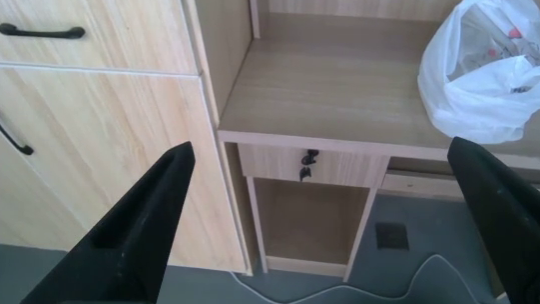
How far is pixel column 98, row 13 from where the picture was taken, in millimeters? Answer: 444 millimeters
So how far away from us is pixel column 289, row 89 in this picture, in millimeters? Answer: 632 millimeters
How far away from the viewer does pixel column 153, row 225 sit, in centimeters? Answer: 9.6 centimeters
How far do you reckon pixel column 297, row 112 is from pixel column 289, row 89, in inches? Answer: 2.6 inches
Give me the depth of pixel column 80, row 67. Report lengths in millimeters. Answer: 510 millimeters
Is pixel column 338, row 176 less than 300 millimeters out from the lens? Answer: no
